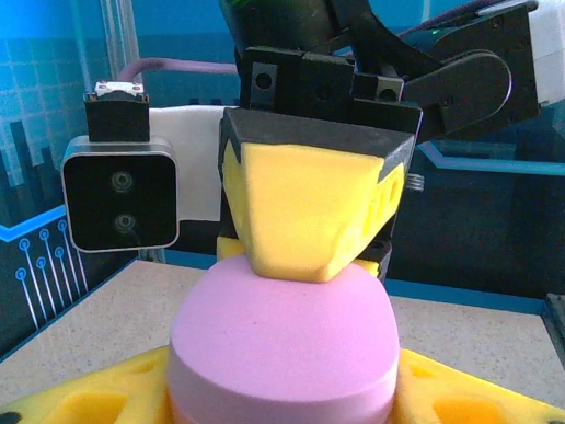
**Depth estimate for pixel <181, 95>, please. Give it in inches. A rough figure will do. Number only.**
30

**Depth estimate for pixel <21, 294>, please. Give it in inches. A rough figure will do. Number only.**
24

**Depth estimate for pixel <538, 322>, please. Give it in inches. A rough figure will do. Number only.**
24

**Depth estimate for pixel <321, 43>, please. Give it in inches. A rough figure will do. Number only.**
8

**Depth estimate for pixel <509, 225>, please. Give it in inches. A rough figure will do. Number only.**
26

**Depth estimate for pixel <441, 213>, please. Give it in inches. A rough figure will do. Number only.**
27

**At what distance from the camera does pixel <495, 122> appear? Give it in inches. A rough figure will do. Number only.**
9

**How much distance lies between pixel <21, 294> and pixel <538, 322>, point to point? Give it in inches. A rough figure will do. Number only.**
30

